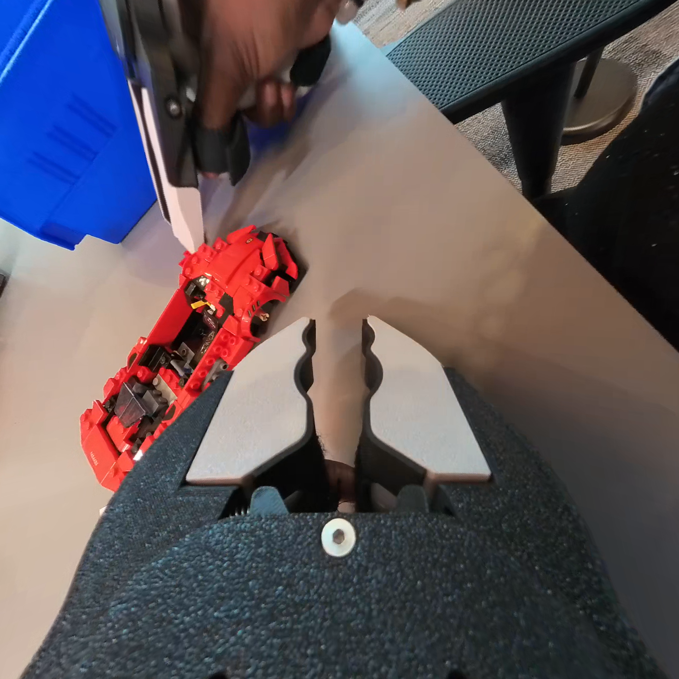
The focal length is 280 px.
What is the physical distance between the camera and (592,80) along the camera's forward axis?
747 millimetres

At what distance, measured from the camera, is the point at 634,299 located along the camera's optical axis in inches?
4.32

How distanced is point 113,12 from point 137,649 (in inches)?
8.44

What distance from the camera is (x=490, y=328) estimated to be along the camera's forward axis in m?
0.126

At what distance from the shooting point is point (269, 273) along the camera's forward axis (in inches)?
6.39

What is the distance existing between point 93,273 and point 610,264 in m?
0.387

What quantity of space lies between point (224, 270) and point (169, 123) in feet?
0.232

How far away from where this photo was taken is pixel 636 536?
9.5 centimetres

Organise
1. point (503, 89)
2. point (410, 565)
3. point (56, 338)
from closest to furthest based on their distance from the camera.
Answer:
point (410, 565)
point (503, 89)
point (56, 338)

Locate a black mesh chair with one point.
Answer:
(496, 47)

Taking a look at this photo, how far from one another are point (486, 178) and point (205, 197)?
0.674 feet

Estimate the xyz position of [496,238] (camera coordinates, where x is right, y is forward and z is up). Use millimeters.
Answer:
(73, 133, 47)

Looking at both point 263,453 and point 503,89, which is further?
point 503,89

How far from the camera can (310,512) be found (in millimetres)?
136

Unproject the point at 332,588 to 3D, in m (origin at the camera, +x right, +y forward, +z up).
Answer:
(-0.001, 0.044, -0.038)

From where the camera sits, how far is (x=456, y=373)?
0.091 metres

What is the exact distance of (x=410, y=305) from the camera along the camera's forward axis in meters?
0.143

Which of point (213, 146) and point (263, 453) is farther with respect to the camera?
point (213, 146)
